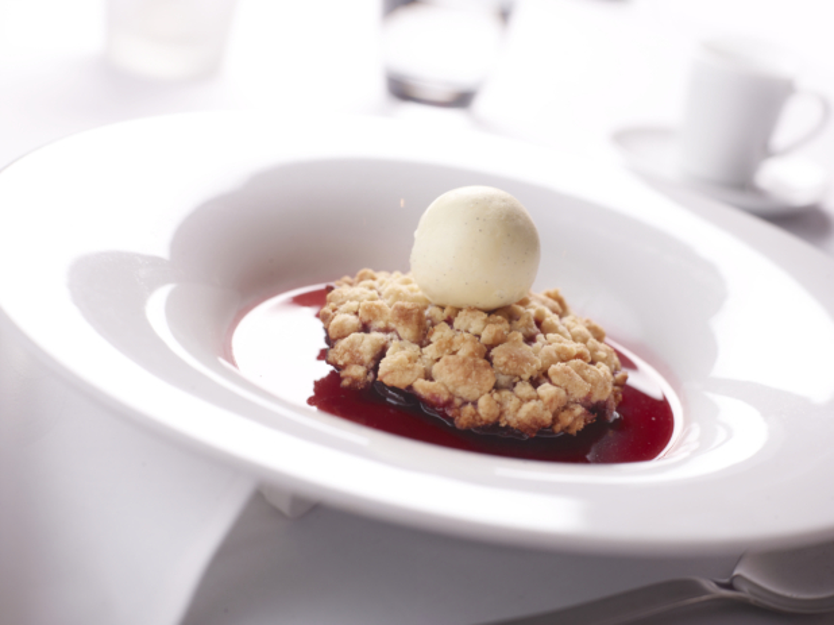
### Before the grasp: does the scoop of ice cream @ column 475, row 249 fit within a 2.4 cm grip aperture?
nope

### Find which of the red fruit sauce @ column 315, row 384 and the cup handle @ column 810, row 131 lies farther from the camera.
the cup handle

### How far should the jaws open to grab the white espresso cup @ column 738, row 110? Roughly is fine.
6 cm

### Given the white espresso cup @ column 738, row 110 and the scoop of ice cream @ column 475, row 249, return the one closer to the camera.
the scoop of ice cream

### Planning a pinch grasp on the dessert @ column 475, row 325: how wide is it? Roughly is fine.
7 cm

